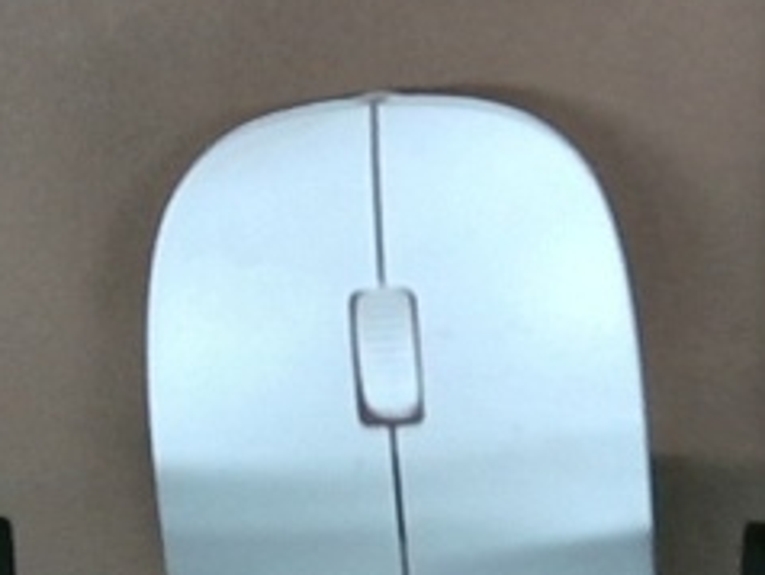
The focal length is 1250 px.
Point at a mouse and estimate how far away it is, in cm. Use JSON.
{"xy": [400, 396], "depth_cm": 13.6}
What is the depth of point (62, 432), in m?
0.16
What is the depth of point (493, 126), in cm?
13.6
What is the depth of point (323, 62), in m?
0.15
